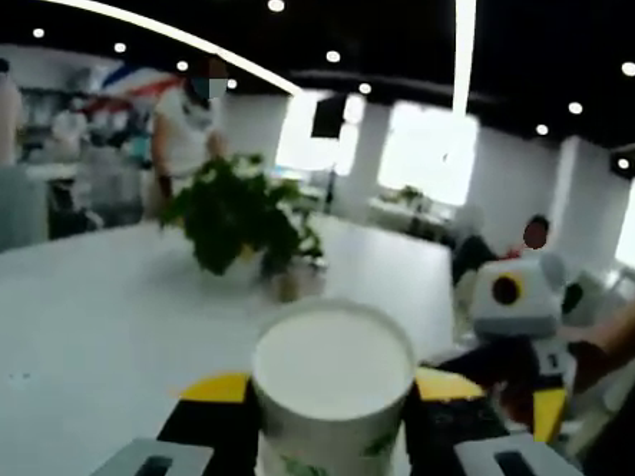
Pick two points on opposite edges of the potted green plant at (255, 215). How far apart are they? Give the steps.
Actual size ≈ 29.7 cm
Opposite edges: (200, 264), (293, 183)
Apparent size = √((293 - 200)² + (264 - 183)²) = 123 px
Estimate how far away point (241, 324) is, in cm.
60.1
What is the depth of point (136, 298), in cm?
58.2
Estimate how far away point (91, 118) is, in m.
3.313
